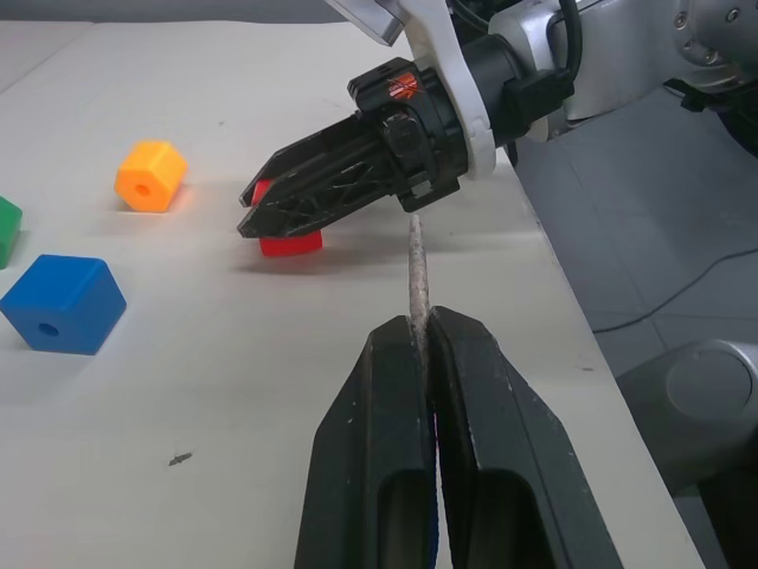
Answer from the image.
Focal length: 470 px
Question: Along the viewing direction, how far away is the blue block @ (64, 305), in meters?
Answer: 0.174 m

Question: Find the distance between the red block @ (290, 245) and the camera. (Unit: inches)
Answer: 9.1 in

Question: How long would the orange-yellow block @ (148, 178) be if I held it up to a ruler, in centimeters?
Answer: 4.1 cm

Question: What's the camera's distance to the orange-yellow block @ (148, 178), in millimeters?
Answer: 247 mm

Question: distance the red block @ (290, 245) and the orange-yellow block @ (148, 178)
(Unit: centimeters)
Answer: 8.8 cm

